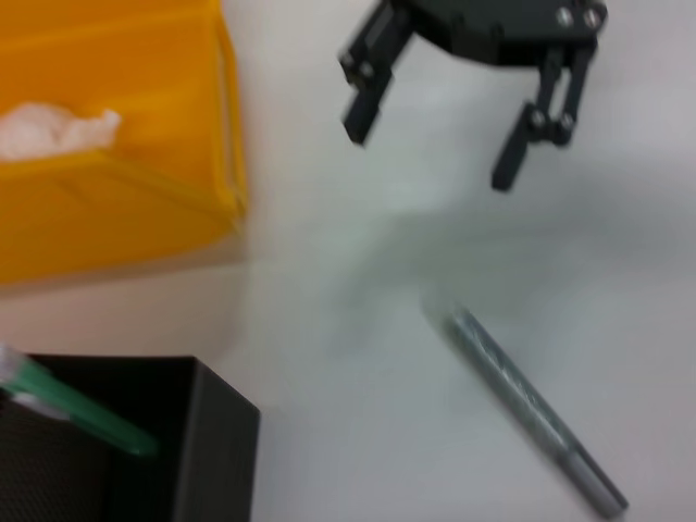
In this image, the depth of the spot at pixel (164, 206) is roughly 298 mm.
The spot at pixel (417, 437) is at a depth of 312 mm.
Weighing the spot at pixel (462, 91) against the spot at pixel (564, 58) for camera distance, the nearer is the spot at pixel (564, 58).
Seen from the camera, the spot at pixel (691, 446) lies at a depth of 298 mm.
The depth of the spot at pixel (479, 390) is 317 mm.
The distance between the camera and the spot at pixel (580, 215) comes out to 348 mm.
